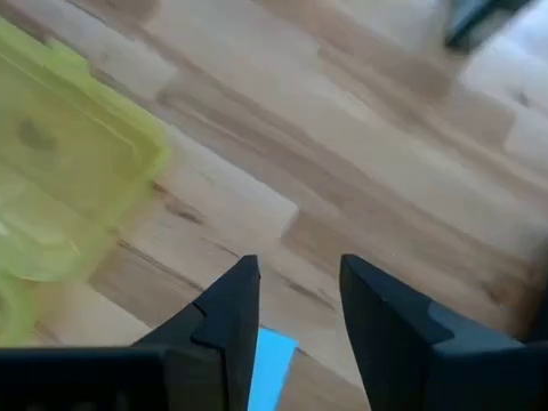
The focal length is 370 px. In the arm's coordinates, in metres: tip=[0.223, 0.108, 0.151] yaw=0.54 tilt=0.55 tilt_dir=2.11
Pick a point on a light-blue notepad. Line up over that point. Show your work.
Light-blue notepad: pixel (268, 364)
Going straight down, the gripper lands at: (285, 274)
Offset right in the image ≈ -0.011 m
Offset up in the image ≈ -0.062 m
Image right, in the arm's axes = (cos(yaw), sin(yaw)) = (cos(0.54), sin(0.54)) = (0.858, 0.514)
Image up, in the arm's axes = (-sin(yaw), cos(yaw)) = (-0.514, 0.858)
Move = offset right × image right + offset up × image up = -0.011 × (0.858, 0.514) + (-0.062) × (-0.514, 0.858) = (0.022, -0.059) m
Target = tip + move = (0.223, 0.108) + (0.022, -0.059) = (0.245, 0.049) m
Distance to move = √(0.022² + (-0.059)²) = 0.063 m
Lined up before the move (within 0.02 m)? 0.063 ≥ 0.02, so no
